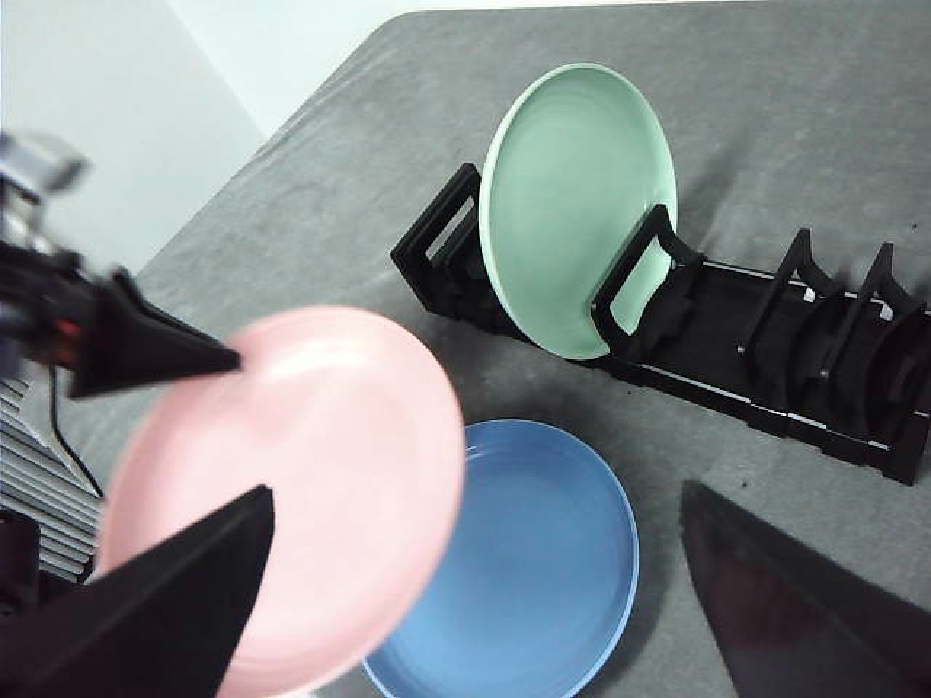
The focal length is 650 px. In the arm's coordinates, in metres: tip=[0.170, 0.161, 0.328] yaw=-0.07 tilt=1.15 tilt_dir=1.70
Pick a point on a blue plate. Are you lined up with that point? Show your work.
Blue plate: at (521, 611)
Spot straight below the gripper: below the picture
Gap right in the picture: about -0.098 m
Gap up in the picture: about 0.092 m
Picture right, in the arm's axes = (cos(yaw), sin(yaw)) = (cos(-0.07), sin(-0.07)) = (0.998, -0.070)
Picture up, in the arm's axes = (-sin(yaw), cos(yaw)) = (0.070, 0.998)
Move = gap right * picture right + gap up * picture up = -0.098 * (0.998, -0.070) + 0.092 * (0.070, 0.998) = (-0.091, 0.099) m
Goal = tip + move = (0.170, 0.161) + (-0.091, 0.099) = (0.079, 0.260) m
Distance to move = sqrt((-0.091)^2 + 0.099^2) = 0.134 m
Lined up (within 0.02 m)? 0.134 >= 0.02, so no
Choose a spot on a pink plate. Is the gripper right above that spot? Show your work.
Pink plate: at (338, 415)
Spot straight below the gripper: below the picture
Gap right in the picture: about -0.153 m
Gap up in the picture: about 0.164 m
Picture right, in the arm's axes = (cos(yaw), sin(yaw)) = (cos(-0.07), sin(-0.07)) = (0.998, -0.070)
Picture up, in the arm's axes = (-sin(yaw), cos(yaw)) = (0.070, 0.998)
Move = gap right * picture right + gap up * picture up = -0.153 * (0.998, -0.070) + 0.164 * (0.070, 0.998) = (-0.141, 0.174) m
Goal = tip + move = (0.170, 0.161) + (-0.141, 0.174) = (0.029, 0.335) m
Distance to move = sqrt((-0.141)^2 + 0.174^2) = 0.224 m
Lined up (within 0.02 m)? 0.224 >= 0.02, so no
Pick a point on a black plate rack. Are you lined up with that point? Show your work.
Black plate rack: at (787, 364)
Spot straight below the gripper: below the picture
Gap right in the picture: about 0.097 m
Gap up in the picture: about 0.215 m
Picture right, in the arm's axes = (cos(yaw), sin(yaw)) = (cos(-0.07), sin(-0.07)) = (0.998, -0.070)
Picture up, in the arm's axes = (-sin(yaw), cos(yaw)) = (0.070, 0.998)
Move = gap right * picture right + gap up * picture up = 0.097 * (0.998, -0.070) + 0.215 * (0.070, 0.998) = (0.112, 0.208) m
Goal = tip + move = (0.170, 0.161) + (0.112, 0.208) = (0.282, 0.369) m
Distance to move = sqrt(0.112^2 + 0.208^2) = 0.236 m
Lined up (within 0.02 m)? 0.236 >= 0.02, so no
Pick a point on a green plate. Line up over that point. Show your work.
Green plate: at (579, 160)
Spot straight below the gripper: below the picture
Gap right in the picture: about 0.007 m
Gap up in the picture: about 0.350 m
Picture right, in the arm's axes = (cos(yaw), sin(yaw)) = (cos(-0.07), sin(-0.07)) = (0.998, -0.070)
Picture up, in the arm's axes = (-sin(yaw), cos(yaw)) = (0.070, 0.998)
Move = gap right * picture right + gap up * picture up = 0.007 * (0.998, -0.070) + 0.350 * (0.070, 0.998) = (0.031, 0.349) m
Goal = tip + move = (0.170, 0.161) + (0.031, 0.349) = (0.201, 0.510) m
Distance to move = sqrt(0.031^2 + 0.349^2) = 0.350 m
Lined up to begin with (within 0.02 m)? 0.350 >= 0.02, so no
